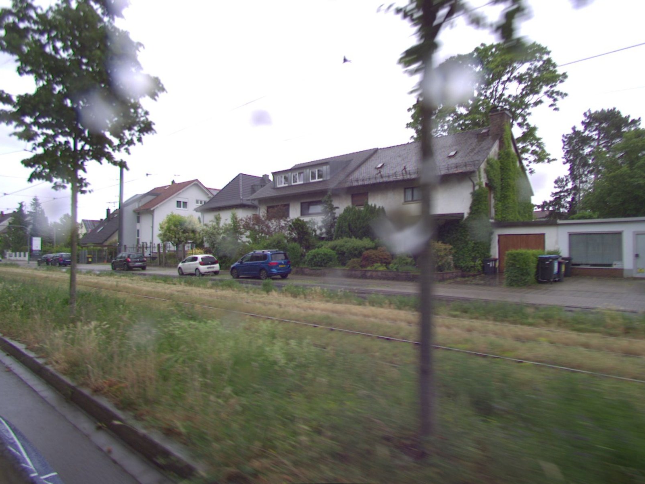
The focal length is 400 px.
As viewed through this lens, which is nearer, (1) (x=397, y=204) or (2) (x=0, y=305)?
(2) (x=0, y=305)

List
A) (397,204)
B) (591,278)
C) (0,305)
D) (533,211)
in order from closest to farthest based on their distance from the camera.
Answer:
(0,305), (591,278), (397,204), (533,211)

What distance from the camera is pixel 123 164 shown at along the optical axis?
25.5 feet

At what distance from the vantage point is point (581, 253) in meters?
21.7

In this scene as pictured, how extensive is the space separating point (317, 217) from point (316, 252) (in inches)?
190

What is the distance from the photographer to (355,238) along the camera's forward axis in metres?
26.8

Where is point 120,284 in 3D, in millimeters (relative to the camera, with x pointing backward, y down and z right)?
(-20699, 2105, -10191)

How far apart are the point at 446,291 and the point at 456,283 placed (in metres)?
3.24

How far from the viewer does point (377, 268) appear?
2324 cm

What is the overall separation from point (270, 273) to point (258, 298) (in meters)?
9.09

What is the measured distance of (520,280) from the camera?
17.5m

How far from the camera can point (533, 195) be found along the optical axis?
106 ft

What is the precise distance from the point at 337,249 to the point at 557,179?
43.8m

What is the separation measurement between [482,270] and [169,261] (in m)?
34.5

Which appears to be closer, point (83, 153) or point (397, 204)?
point (83, 153)

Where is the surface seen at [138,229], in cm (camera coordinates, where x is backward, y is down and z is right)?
(-5462, -166, -2463)

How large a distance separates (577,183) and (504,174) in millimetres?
36834

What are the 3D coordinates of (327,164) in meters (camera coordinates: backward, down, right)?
(-33.04, -6.20, 0.41)

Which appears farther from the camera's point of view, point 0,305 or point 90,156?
point 0,305

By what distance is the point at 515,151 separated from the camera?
29.6 m

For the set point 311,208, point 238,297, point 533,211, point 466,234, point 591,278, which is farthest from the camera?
point 311,208

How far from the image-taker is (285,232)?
31548mm

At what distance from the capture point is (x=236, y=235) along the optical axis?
33.4 meters
